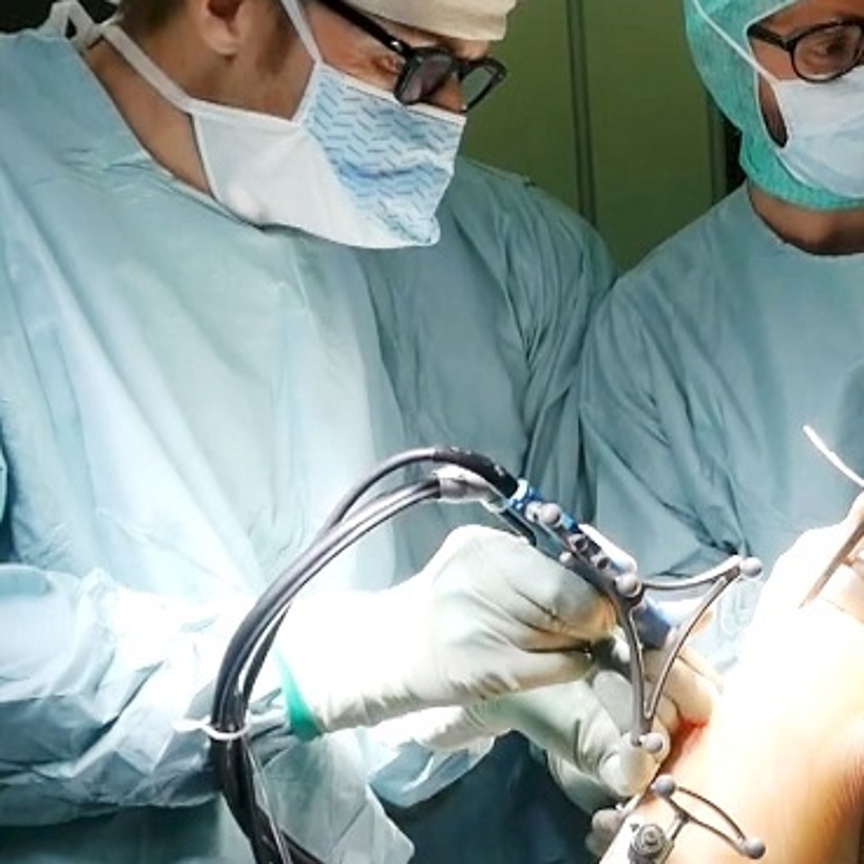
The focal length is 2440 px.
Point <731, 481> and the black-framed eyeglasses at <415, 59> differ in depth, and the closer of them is the black-framed eyeglasses at <415, 59>.
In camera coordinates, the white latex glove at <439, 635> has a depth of 1.42 m.
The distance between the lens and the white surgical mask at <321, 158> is 1.56 m.
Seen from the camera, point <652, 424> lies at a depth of 1.80 m.
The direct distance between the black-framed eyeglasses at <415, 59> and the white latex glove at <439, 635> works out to 0.37 m.
